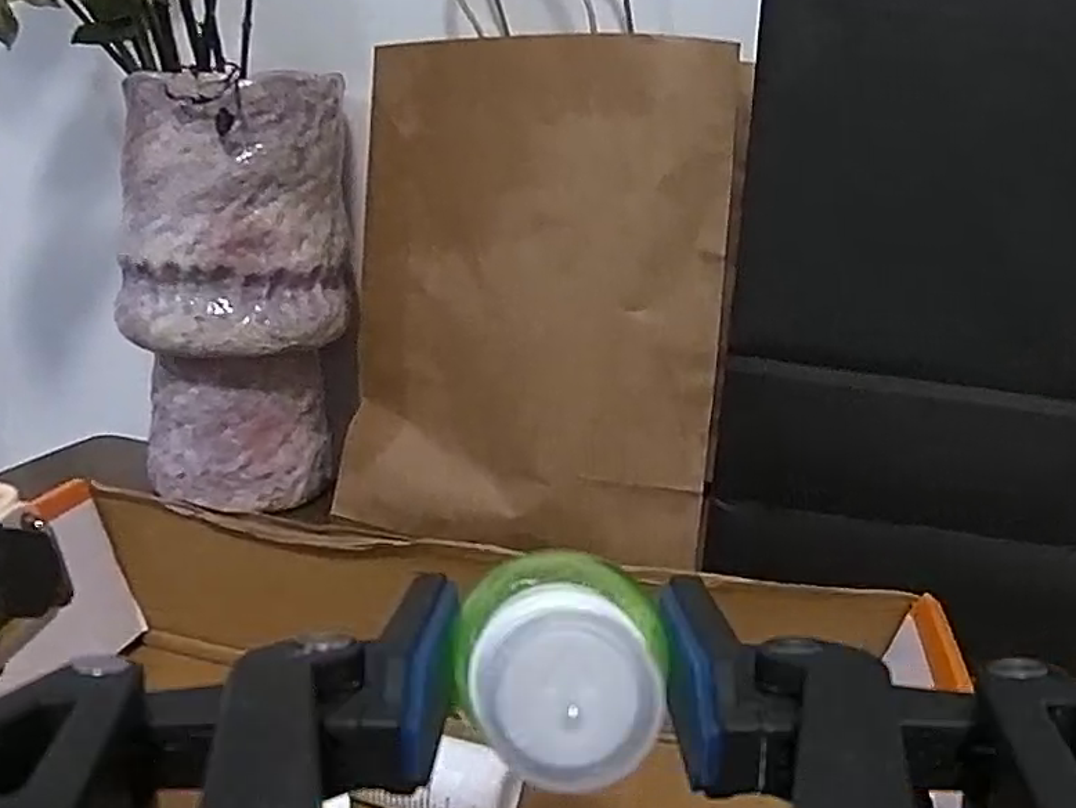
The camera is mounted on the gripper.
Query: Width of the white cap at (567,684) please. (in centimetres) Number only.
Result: 2.4
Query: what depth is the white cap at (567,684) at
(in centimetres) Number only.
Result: 12.8
